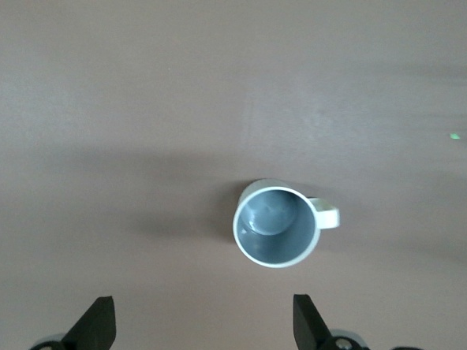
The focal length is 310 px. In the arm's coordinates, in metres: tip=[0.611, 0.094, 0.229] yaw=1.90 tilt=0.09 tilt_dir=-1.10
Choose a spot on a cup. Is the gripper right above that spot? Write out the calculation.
Cup: pixel (279, 224)
Where the gripper would land: (229, 213)
Gap right in the image ≈ 0.063 m
Gap up in the image ≈ -0.011 m
Image right, in the arm's axes = (cos(yaw), sin(yaw)) = (cos(1.90), sin(1.90)) = (-0.323, 0.946)
Image up, in the arm's axes = (-sin(yaw), cos(yaw)) = (-0.946, -0.323)
Move = gap right × image right + gap up × image up = 0.063 × (-0.323, 0.946) + (-0.011) × (-0.946, -0.323) = (-0.010, 0.063) m
Target = tip + move = (0.611, 0.094) + (-0.010, 0.063) = (0.601, 0.157) m
Distance to move = √((-0.010)² + 0.063²) = 0.064 m
Lined up (within 0.02 m)? 0.064 ≥ 0.02, so no
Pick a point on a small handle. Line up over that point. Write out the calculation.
Small handle: pixel (326, 213)
Where the gripper would land: (229, 213)
Gap right in the image ≈ 0.102 m
Gap up in the image ≈ 0.019 m
Image right, in the arm's axes = (cos(yaw), sin(yaw)) = (cos(1.90), sin(1.90)) = (-0.323, 0.946)
Image up, in the arm's axes = (-sin(yaw), cos(yaw)) = (-0.946, -0.323)
Move = gap right × image right + gap up × image up = 0.102 × (-0.323, 0.946) + 0.019 × (-0.946, -0.323) = (-0.051, 0.090) m
Target = tip + move = (0.611, 0.094) + (-0.051, 0.090) = (0.560, 0.184) m
Distance to move = √((-0.051)² + 0.090²) = 0.103 m
Lined up already (within 0.02 m)? 0.103 ≥ 0.02, so no
